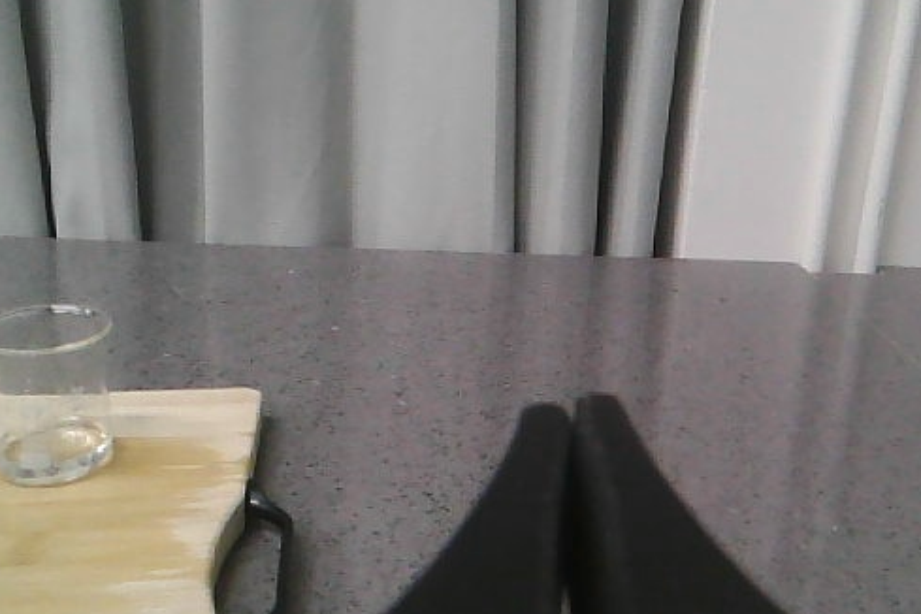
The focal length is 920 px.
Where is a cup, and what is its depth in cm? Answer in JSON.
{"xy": [48, 396], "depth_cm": 37.1}
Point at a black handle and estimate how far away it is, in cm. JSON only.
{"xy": [257, 577], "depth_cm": 35.6}
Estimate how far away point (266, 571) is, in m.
0.36
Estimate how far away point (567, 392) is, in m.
0.54
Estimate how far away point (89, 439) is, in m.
0.39
